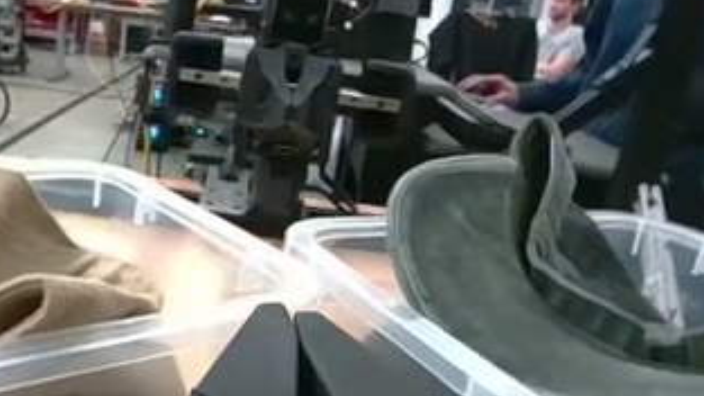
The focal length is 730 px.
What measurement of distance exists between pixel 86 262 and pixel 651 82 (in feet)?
2.10

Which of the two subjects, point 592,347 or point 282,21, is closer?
point 592,347

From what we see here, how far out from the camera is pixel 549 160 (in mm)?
360

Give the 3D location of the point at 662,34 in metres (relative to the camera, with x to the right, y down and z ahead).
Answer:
(0.295, -0.158, 0.764)

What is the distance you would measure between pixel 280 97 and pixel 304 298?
28.5 centimetres

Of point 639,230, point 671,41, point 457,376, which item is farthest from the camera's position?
point 671,41

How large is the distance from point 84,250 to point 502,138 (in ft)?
2.71

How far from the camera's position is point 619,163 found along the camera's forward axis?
823 millimetres

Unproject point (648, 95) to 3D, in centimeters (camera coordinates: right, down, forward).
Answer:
(29.1, -10.2, 78.4)

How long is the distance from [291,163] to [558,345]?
0.43m

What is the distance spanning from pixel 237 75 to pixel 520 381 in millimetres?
391

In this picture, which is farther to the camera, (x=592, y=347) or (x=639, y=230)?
(x=639, y=230)

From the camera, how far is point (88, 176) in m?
0.36

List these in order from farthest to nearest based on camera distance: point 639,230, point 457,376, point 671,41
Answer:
point 671,41, point 639,230, point 457,376

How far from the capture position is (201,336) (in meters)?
0.22

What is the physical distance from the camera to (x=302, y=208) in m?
0.72

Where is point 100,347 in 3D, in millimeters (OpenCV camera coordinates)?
(-73, 43, 202)

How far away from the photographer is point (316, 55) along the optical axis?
1.758ft

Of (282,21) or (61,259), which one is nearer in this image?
(61,259)

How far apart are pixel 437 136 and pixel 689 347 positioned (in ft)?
2.62

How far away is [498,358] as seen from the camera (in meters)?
0.26

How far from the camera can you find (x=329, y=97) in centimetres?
54.6

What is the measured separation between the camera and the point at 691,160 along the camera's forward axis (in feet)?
4.51
